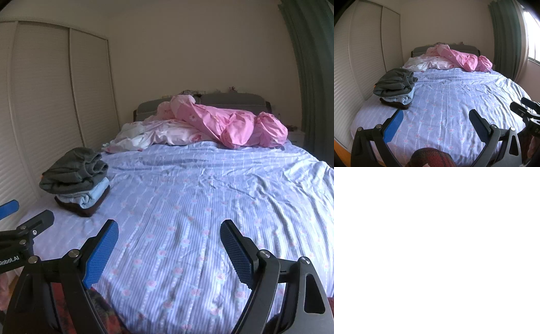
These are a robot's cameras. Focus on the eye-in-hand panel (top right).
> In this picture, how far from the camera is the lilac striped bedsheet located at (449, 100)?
1.7 ft.
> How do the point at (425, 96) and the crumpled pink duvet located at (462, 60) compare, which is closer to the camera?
The point at (425, 96).
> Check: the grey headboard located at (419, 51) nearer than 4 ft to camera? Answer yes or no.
No.
